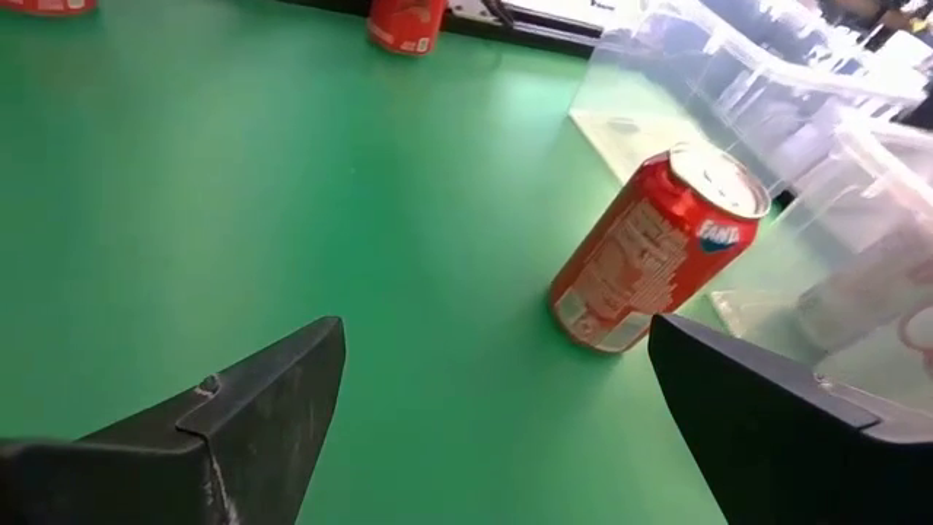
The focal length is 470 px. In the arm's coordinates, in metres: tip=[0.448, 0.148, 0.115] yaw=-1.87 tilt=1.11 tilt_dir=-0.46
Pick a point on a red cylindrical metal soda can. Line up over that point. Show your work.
Red cylindrical metal soda can: pixel (403, 24)
Going straight down, the gripper lands at: (395, 498)
Offset right in the picture ≈ -0.038 m
Offset up in the picture ≈ 0.389 m
Picture right, in the arm's axes = (cos(yaw), sin(yaw)) = (cos(-1.87), sin(-1.87)) = (-0.295, -0.956)
Picture up, in the arm's axes = (-sin(yaw), cos(yaw)) = (0.956, -0.295)
Move = offset right × picture right + offset up × picture up = -0.038 × (-0.295, -0.956) + 0.389 × (0.956, -0.295) = (0.383, -0.078) m
New position = tip + move = (0.448, 0.148) + (0.383, -0.078) = (0.831, 0.070) m
Distance to move = √(0.383² + (-0.078)²) = 0.391 m
Lined up already (within 0.02 m)? 0.391 ≥ 0.02, so no
